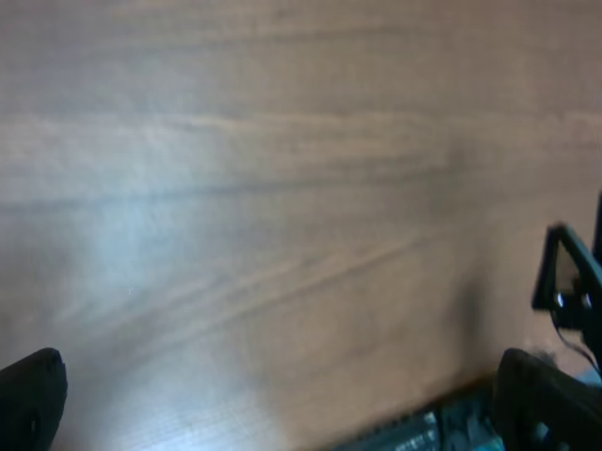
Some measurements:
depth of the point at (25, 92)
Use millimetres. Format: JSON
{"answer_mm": 329}
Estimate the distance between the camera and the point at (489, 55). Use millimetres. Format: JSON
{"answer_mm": 635}
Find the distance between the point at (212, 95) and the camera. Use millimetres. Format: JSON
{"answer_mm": 412}
